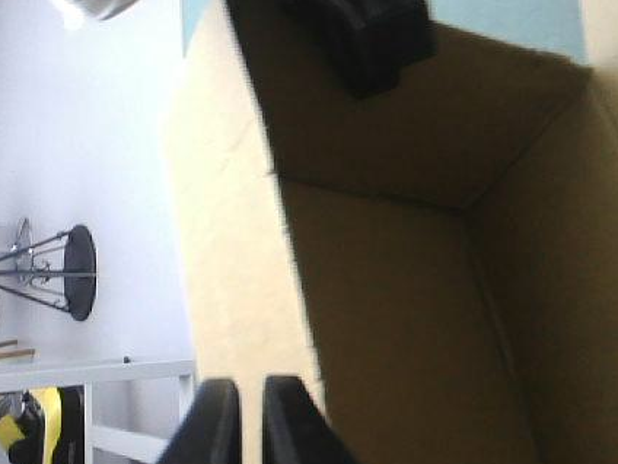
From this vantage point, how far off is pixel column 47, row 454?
3.183 m
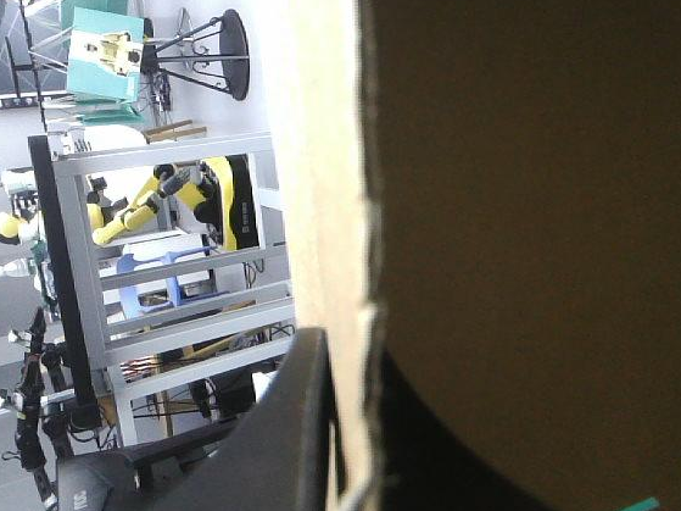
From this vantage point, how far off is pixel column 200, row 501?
0.066 m
